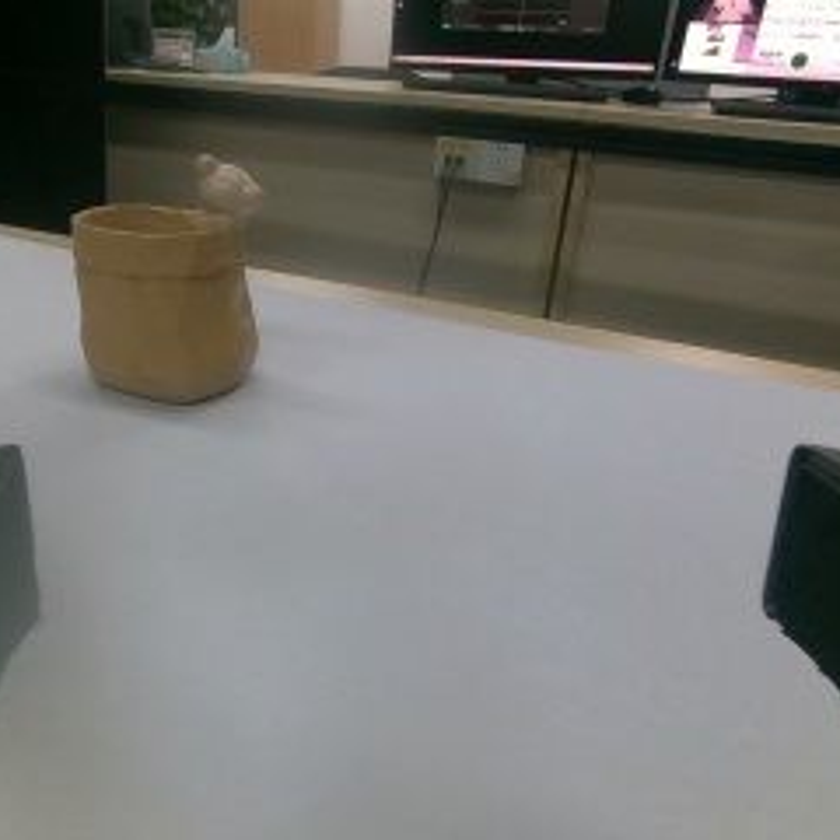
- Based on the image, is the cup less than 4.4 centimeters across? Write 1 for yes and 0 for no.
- 0
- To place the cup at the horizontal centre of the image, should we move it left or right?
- Right.
